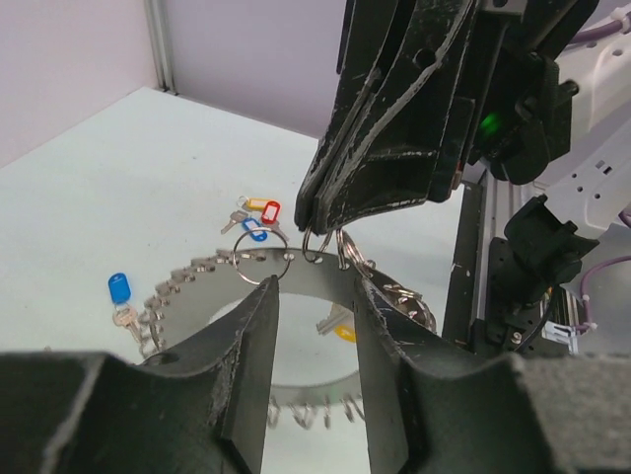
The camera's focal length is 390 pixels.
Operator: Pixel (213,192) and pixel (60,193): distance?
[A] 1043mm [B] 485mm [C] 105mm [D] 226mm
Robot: D
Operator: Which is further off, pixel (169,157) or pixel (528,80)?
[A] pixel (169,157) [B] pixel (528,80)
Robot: A
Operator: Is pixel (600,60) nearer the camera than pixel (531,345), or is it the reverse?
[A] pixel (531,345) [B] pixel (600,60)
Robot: B
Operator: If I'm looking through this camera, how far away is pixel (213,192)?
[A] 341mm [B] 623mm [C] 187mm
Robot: B
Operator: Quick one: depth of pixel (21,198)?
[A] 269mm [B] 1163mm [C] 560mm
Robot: C
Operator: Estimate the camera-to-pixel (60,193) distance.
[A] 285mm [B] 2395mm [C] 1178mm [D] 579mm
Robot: D
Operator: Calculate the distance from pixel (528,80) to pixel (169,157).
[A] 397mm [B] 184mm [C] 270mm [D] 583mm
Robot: D
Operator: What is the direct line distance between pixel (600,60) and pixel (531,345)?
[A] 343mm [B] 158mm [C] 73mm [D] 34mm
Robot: A
